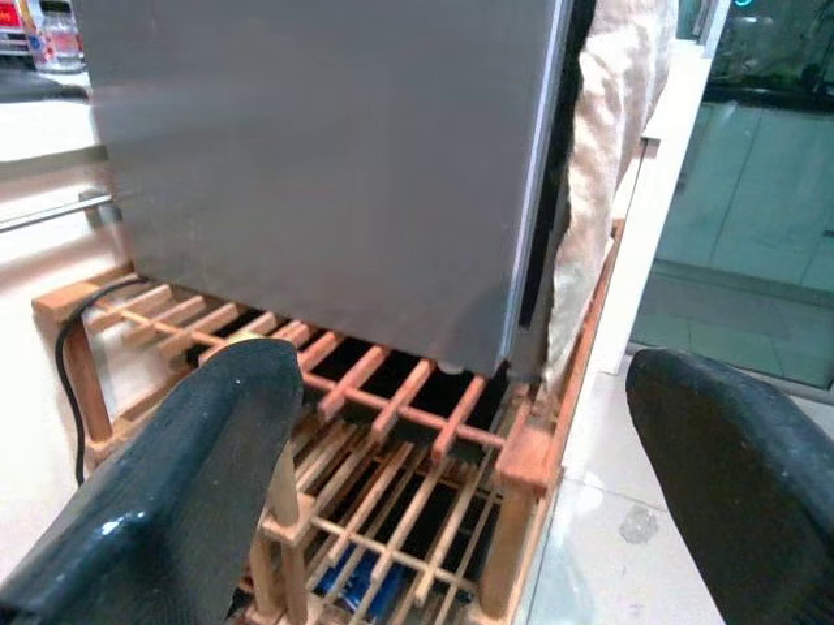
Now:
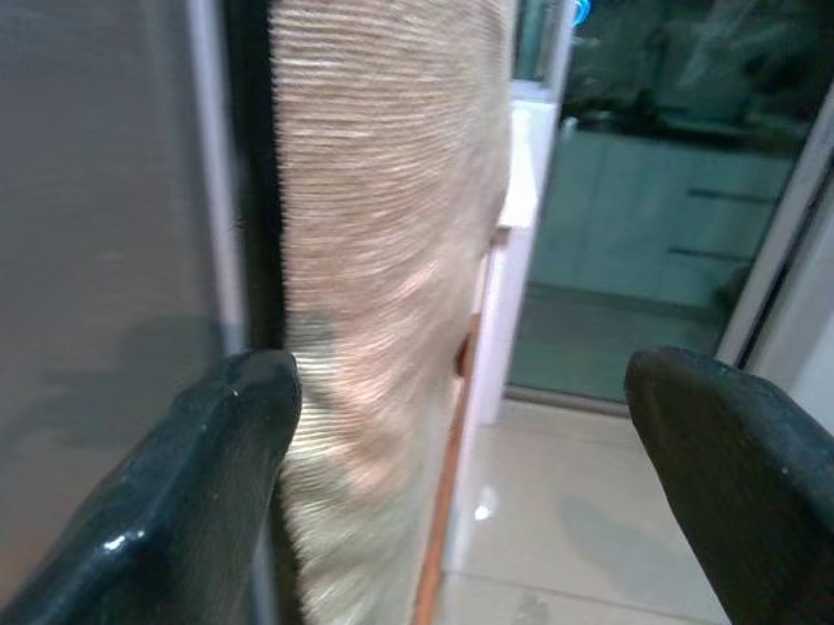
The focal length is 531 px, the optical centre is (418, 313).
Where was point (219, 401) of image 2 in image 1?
on the gripper
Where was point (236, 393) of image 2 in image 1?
on the gripper
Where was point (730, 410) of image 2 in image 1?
on the gripper
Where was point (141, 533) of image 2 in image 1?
on the gripper
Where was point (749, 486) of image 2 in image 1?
on the gripper
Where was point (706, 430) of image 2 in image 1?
on the gripper
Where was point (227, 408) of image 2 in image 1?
on the gripper
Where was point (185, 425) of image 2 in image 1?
on the gripper
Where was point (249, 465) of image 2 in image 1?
on the gripper
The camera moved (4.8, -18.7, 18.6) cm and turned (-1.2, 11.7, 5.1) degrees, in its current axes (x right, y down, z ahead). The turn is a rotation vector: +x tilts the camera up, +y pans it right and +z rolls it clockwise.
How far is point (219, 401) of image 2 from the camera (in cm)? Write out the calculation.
Match in image 1: it moves with the camera, so can't triangulate
Depth by eye ≈ 7.2 cm
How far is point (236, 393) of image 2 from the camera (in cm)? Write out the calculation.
Match in image 1: it moves with the camera, so can't triangulate
Depth by eye ≈ 7.5 cm
